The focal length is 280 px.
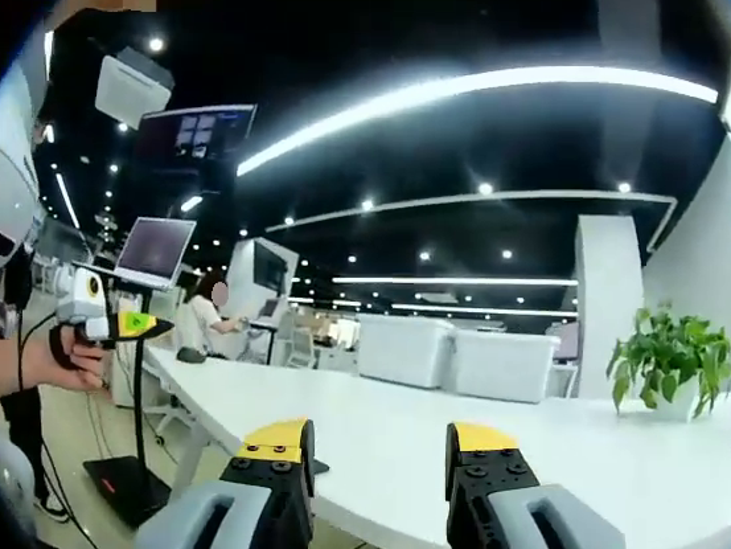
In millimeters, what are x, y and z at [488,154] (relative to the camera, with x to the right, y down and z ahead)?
(1273, -1294, 2557)

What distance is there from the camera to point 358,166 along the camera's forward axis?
10.697 ft

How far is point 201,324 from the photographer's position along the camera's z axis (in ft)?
5.527

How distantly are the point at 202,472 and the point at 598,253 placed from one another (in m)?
3.816

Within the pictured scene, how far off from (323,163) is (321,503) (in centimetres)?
358.6

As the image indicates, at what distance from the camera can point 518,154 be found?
2392 mm

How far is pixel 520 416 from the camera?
56.9 centimetres

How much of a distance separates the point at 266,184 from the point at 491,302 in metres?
4.640

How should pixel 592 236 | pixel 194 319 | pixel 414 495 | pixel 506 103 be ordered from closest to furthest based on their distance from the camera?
pixel 414 495, pixel 194 319, pixel 506 103, pixel 592 236

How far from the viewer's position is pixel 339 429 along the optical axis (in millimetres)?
377

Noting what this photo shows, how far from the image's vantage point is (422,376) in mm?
1028

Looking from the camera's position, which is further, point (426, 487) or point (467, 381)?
point (467, 381)

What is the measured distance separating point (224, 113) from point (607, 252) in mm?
3407

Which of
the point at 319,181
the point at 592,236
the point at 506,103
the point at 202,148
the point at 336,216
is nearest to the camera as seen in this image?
the point at 202,148

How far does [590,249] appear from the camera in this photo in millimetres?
2289

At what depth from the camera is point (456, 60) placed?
1.677 meters

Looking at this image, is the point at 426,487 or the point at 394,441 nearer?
the point at 426,487

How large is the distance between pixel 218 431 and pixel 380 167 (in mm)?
3312

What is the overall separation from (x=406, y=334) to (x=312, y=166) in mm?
2974

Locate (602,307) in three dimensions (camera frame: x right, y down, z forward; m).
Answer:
(2.389, 0.305, 2.067)

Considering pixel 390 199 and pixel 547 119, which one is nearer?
pixel 547 119

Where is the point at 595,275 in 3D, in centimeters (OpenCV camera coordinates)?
(239.1, -2.0, 219.4)

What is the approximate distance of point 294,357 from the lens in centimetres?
362.3
